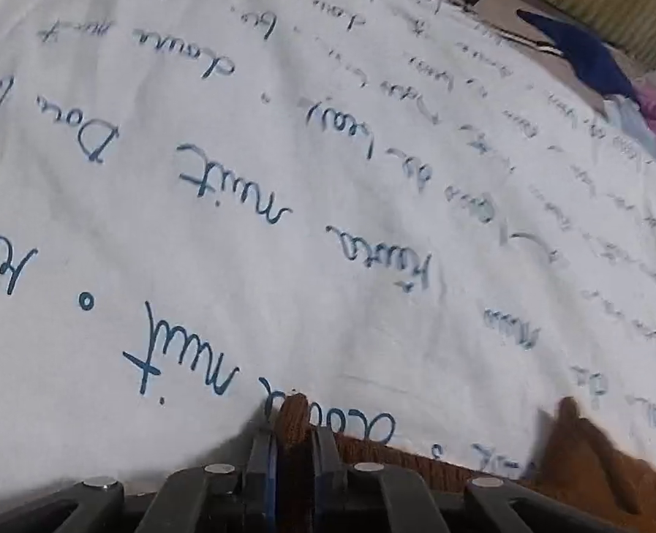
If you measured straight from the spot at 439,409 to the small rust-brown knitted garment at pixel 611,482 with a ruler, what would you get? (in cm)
8.5 cm
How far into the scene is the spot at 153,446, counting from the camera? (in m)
0.125 m
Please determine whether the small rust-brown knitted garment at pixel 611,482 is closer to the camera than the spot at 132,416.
No
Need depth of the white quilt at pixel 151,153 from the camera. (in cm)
17.7 cm
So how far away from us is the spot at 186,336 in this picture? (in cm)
14.6 cm
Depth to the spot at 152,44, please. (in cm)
21.7 cm
